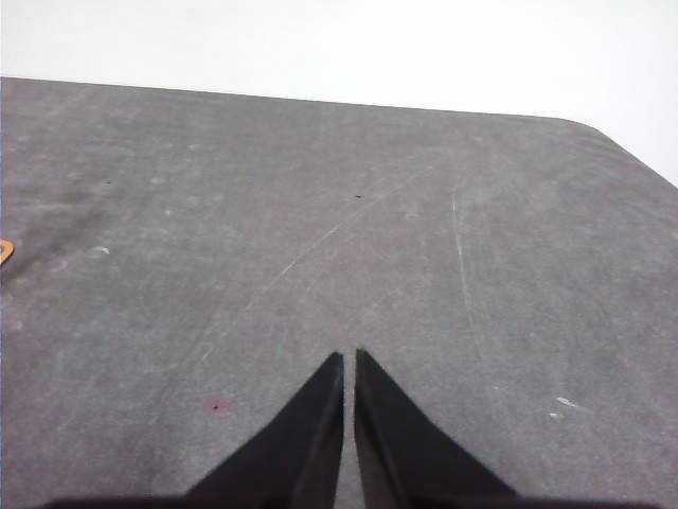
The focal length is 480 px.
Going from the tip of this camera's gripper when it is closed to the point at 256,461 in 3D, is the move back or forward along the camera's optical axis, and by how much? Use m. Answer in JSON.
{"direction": "back", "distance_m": 0.049}

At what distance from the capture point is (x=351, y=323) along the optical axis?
30.5 centimetres

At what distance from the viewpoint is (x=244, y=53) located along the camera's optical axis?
638 mm

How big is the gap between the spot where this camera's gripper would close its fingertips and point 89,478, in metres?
0.16

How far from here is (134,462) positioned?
0.22 m

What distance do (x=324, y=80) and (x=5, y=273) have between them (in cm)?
47.5

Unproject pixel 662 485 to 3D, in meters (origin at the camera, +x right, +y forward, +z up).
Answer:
(0.154, 0.233, -0.114)

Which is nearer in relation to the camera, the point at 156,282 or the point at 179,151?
the point at 156,282

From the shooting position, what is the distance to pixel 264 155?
506 mm

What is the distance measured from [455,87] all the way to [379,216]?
1.170ft

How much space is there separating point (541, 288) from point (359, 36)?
441 millimetres

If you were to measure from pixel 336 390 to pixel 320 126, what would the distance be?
0.53m

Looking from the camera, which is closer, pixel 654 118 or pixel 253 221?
pixel 253 221

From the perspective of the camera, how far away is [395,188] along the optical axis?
0.47 metres

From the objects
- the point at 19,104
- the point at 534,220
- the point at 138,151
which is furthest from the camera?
the point at 19,104

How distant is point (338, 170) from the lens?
0.49 m

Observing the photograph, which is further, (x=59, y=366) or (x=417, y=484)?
(x=59, y=366)

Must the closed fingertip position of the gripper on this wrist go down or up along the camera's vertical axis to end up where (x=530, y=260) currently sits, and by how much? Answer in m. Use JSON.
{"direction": "up", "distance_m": 0.024}

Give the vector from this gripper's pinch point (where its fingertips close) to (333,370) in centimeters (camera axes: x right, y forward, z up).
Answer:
(-0.4, -1.5, 0.3)

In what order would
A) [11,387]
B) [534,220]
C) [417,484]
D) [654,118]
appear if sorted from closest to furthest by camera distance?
[417,484], [11,387], [534,220], [654,118]

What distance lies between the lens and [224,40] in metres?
0.63

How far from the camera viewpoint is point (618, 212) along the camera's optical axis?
47.8 cm

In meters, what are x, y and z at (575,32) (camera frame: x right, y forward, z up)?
(0.312, 0.655, 0.302)

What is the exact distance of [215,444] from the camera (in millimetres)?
227

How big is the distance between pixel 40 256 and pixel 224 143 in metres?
0.24

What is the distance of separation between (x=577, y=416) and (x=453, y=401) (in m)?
0.07

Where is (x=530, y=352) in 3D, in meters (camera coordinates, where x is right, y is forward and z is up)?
(0.114, 0.300, -0.062)
